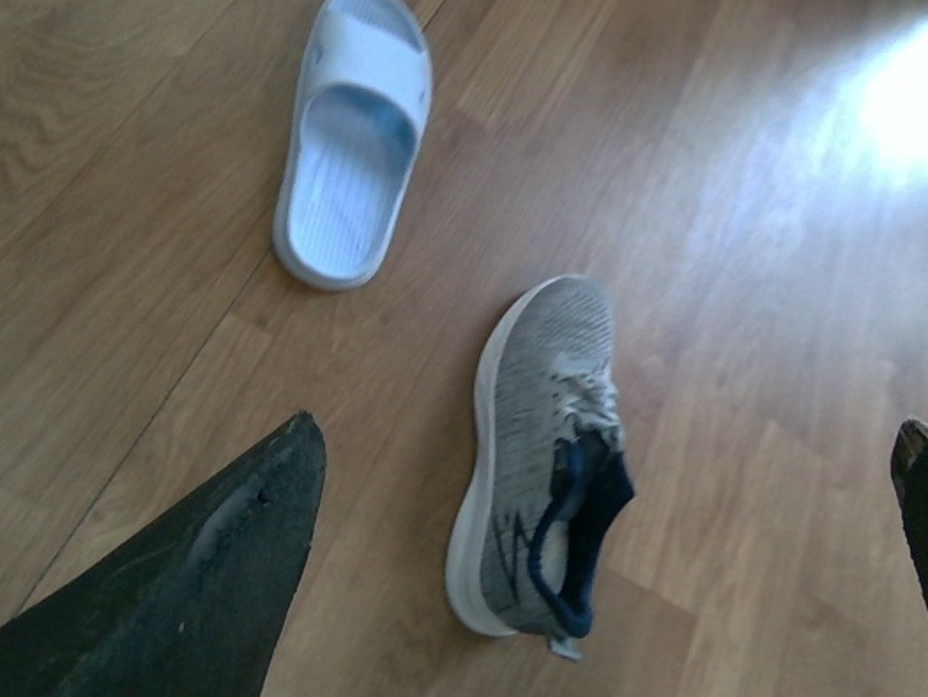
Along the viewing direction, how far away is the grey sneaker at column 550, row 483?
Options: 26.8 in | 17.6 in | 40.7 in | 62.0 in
17.6 in

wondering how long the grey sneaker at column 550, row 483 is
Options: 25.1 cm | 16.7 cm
25.1 cm

